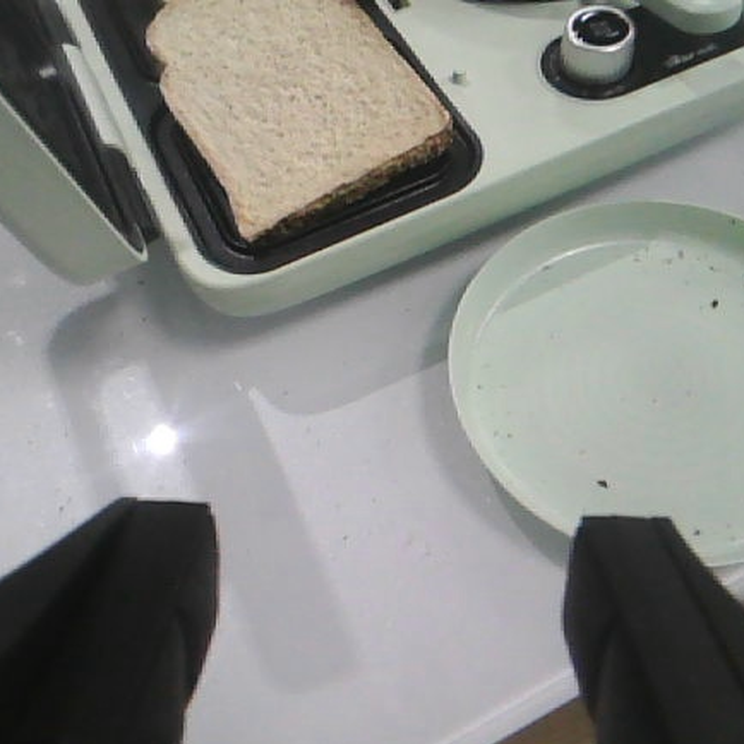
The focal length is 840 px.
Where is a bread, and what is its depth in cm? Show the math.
Location: (292, 95)
Opposite edges: (192, 138), (381, 35)
Apparent size = √((381 − 192)² + (138 − 35)²) = 215 px
Real size ≈ 10.3 cm
Depth = focal length × real size ÷ apparent size = 840 × 10.3 ÷ 215 = 40.2 cm
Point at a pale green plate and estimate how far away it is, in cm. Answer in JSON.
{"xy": [659, 359], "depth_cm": 38.5}
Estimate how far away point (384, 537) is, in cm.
35.5
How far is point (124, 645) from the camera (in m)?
0.08
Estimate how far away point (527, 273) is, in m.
0.41
